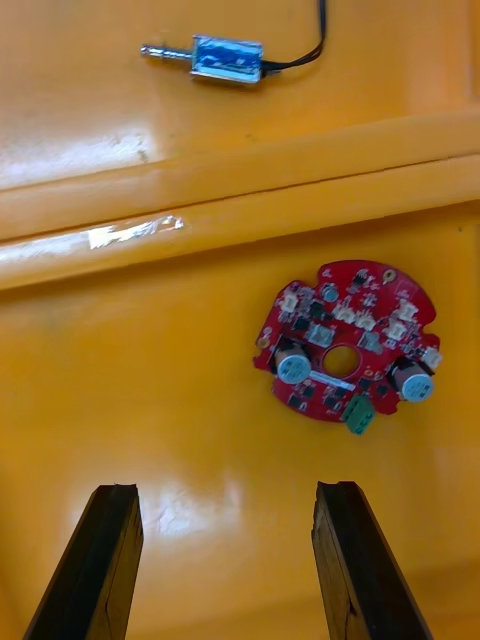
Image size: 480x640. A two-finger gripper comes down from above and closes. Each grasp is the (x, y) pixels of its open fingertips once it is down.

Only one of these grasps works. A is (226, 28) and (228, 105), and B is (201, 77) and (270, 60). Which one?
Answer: A

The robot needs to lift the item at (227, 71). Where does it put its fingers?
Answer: [[232, 22], [232, 114]]

